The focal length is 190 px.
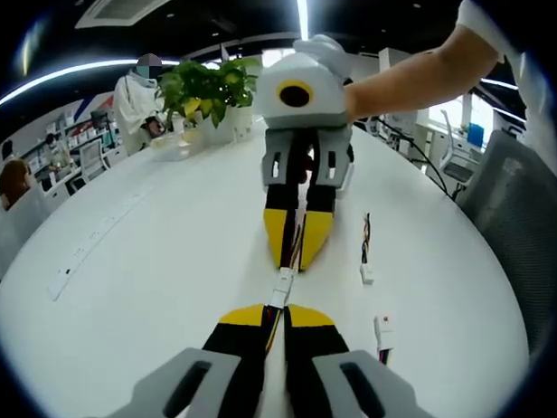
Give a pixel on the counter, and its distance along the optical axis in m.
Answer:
(153,290), 0.132 m

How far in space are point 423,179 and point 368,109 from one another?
0.214 meters

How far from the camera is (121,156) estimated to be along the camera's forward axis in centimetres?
204.3

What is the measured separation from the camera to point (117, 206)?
0.279 m

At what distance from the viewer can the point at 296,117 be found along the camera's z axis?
0.494 feet

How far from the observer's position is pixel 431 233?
0.170 metres

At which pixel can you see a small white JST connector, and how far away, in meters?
(282,289), 0.128 meters

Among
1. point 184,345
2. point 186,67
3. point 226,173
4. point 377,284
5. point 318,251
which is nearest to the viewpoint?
point 184,345

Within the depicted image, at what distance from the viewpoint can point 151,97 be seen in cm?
94.8

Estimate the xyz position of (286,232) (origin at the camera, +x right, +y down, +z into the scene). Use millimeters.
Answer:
(6, 19, 151)

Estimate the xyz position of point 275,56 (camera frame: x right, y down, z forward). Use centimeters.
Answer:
(-8.2, -433.2, 413.1)

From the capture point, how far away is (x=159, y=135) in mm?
970

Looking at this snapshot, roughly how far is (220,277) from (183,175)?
293 millimetres

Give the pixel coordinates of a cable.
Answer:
(272, 328)

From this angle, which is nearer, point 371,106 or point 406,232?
point 406,232

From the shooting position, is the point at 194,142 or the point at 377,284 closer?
the point at 377,284

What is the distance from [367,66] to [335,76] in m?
5.799

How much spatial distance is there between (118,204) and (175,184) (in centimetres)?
14.0

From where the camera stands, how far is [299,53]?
121mm

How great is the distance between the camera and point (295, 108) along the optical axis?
0.140m
